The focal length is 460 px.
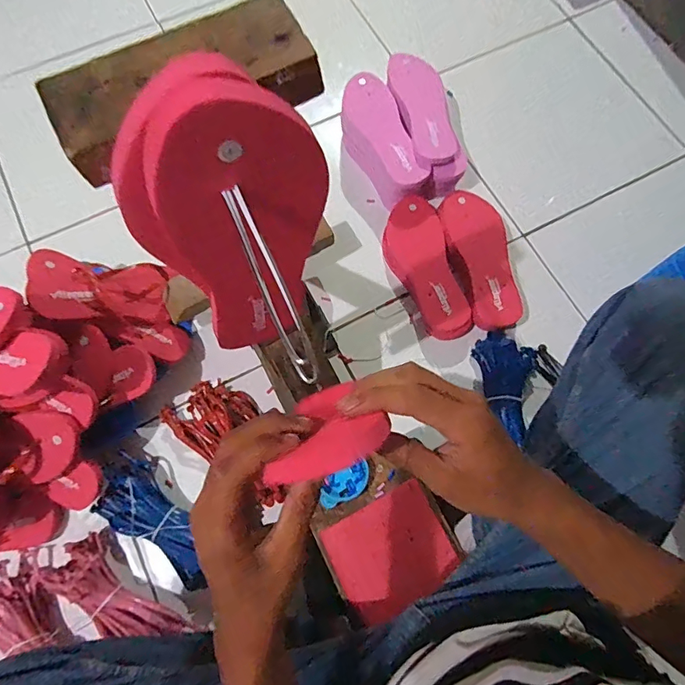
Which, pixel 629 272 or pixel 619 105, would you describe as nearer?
pixel 629 272

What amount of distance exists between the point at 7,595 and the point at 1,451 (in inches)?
8.06

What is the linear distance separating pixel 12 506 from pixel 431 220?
74.8cm

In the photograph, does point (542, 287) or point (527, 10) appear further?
point (527, 10)

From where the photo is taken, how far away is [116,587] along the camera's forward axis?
24.30 inches

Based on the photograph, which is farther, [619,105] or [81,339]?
[619,105]

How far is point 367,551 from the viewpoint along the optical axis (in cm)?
58.7

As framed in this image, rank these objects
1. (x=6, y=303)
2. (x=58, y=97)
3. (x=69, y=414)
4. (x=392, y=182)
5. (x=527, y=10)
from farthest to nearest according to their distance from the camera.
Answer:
(x=527, y=10)
(x=392, y=182)
(x=69, y=414)
(x=6, y=303)
(x=58, y=97)

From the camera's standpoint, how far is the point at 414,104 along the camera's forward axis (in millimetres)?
780

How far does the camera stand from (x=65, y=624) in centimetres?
62.3

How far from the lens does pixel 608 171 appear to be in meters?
0.935

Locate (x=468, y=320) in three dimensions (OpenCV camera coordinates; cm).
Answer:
(20.2, -3.6, 73.9)

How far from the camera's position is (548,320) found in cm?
81.3

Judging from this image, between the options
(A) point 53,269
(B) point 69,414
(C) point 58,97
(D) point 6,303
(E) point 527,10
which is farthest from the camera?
(E) point 527,10

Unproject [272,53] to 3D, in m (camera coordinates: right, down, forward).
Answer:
(-0.035, -0.144, 0.230)

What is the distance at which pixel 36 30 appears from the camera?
3.407 ft

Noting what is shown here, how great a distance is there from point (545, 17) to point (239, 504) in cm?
121.1

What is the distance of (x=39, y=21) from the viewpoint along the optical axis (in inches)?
40.85

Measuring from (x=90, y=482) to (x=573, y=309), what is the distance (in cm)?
79.3

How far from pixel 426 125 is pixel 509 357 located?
1.347 feet

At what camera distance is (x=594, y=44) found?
3.080 feet

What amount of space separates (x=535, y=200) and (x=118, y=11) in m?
1.083

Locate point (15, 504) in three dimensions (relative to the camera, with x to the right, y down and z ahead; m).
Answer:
(-0.443, 0.220, 0.625)
